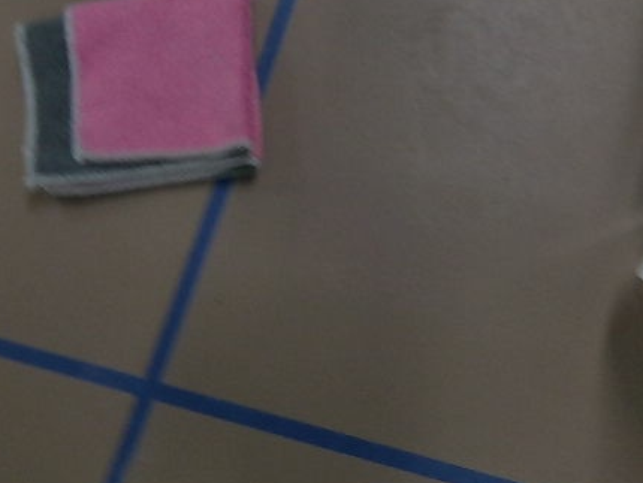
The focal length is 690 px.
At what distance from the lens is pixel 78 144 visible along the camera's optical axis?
0.39m

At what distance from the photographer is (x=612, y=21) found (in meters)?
0.39

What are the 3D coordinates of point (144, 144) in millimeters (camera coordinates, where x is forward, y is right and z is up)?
(385, -98, 54)

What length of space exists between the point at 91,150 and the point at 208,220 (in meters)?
0.08

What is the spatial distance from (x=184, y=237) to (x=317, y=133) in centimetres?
9.3

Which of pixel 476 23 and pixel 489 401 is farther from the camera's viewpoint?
pixel 476 23

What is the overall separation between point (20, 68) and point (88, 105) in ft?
0.17

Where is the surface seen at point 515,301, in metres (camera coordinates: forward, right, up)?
(0.368, 0.104, -0.032)

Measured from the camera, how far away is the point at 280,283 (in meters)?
0.37

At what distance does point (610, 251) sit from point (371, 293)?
0.434 ft

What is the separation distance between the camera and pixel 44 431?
0.37 m

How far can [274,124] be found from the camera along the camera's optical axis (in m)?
0.39

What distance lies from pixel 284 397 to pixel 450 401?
8.8 cm

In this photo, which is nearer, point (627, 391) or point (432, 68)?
point (627, 391)

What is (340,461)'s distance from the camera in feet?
1.18

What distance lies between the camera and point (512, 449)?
0.36 m

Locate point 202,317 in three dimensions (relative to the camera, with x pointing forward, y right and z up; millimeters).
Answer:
(373, -64, -41)

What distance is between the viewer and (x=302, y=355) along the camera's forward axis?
1.206 ft

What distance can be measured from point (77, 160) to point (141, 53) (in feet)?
0.23

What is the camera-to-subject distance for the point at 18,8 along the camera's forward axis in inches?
16.10
